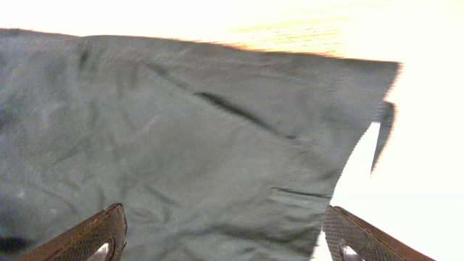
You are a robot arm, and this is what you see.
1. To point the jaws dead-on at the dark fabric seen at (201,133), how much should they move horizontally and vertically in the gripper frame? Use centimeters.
2.8 cm left, 2.7 cm down
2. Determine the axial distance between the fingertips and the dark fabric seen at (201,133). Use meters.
0.134 m
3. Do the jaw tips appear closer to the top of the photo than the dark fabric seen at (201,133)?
no
